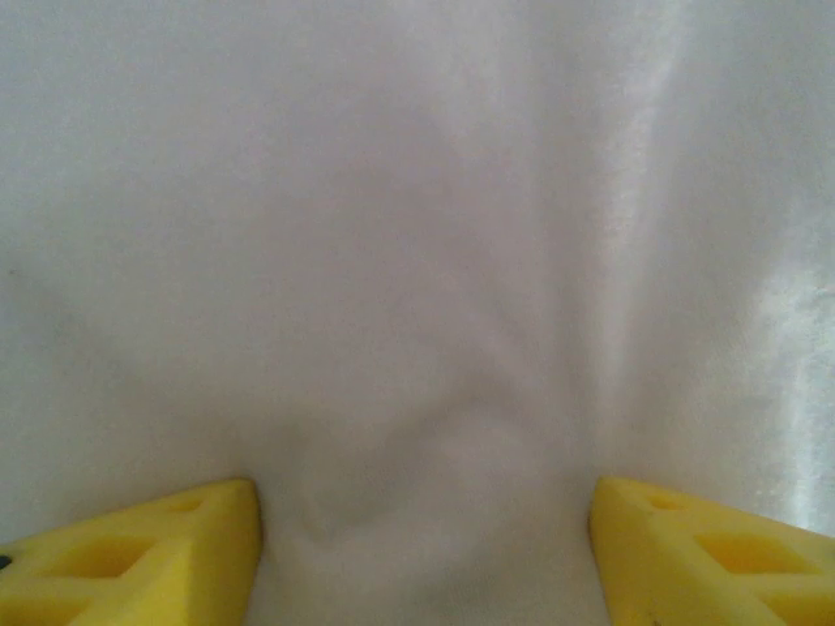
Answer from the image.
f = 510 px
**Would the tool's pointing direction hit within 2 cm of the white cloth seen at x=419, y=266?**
no

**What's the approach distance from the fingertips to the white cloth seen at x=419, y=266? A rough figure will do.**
About 1 in along the axis.

